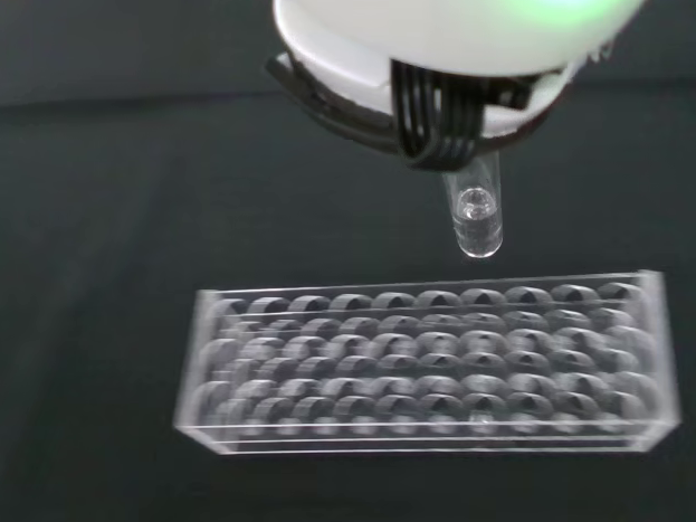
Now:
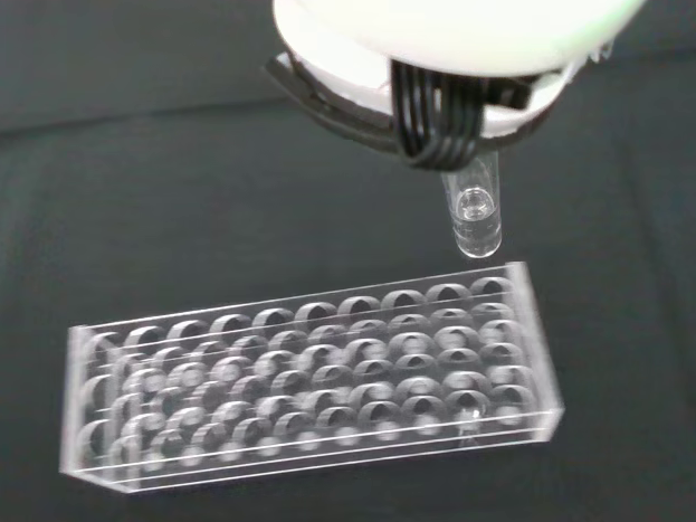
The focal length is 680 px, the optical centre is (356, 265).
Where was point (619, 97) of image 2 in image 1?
out of view
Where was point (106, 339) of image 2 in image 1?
[230, 305]
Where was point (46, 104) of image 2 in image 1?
[174, 77]
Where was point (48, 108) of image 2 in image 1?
[175, 82]
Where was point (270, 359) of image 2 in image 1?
[376, 341]
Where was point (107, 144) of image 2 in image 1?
[230, 120]
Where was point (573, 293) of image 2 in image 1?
[690, 307]
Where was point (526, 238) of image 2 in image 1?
[644, 247]
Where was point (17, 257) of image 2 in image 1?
[140, 220]
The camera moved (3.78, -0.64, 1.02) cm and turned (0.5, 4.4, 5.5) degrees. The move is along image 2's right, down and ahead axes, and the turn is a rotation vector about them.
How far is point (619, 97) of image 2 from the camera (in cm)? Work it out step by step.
In image 1: out of view, so can't triangulate
Estimated depth ≈ 48.5 cm
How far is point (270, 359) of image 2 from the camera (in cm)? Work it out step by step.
In image 1: (376, 341)
Lens distortion: small
With the camera's turn undone = (376, 341) rotated by (-0.5, -4.4, -5.5) degrees = (331, 347)
Parallax in x = 331 - 270 = 61 px
Pixels from centre = 331 - 356 = -25 px
Depth = (focal length · move right - pixels from centre · move ahead) / parallax = (680 · 3.78 - (-25) · 1.02) / 61 = (2570.4 - (-25.5)) / 61 = 2595.9 / 61 = 42.6 cm
